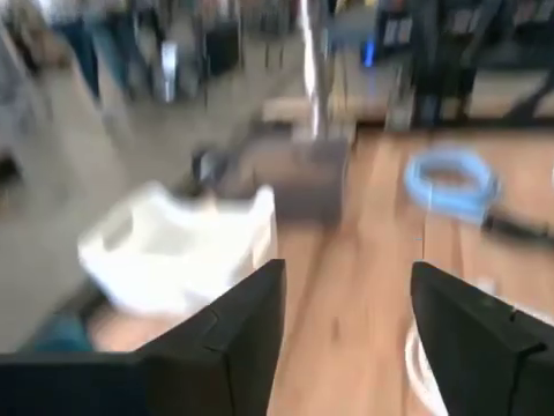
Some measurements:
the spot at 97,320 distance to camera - 42 centimetres
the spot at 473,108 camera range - 61 centimetres
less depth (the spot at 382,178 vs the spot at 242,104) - the spot at 382,178
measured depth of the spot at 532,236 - 36 centimetres
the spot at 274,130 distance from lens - 68 centimetres
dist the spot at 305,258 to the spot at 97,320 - 23 centimetres
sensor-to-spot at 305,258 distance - 42 centimetres
